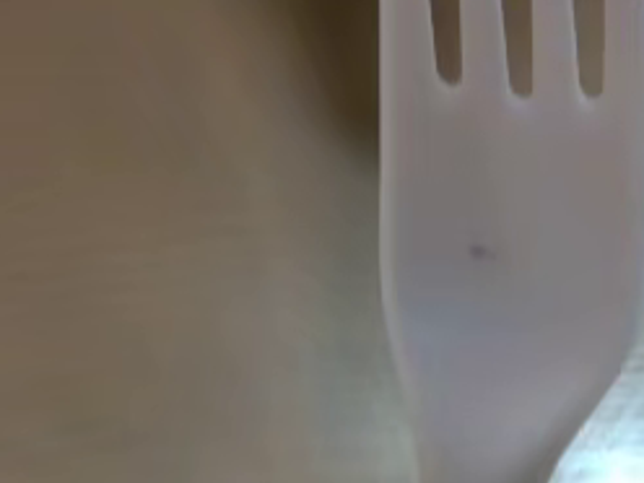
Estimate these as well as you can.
The spot at (377, 35) is how far from the camera?
It's about 18.2 cm away.

Report the point-to-point distance between the spot at (260, 390) and the spot at (232, 440).
My estimate is 1.5 cm.

Find the depth of the spot at (292, 22).
I'd estimate 18.5 cm.

Need depth of the spot at (611, 427) from the camera.
That's 18.8 cm.

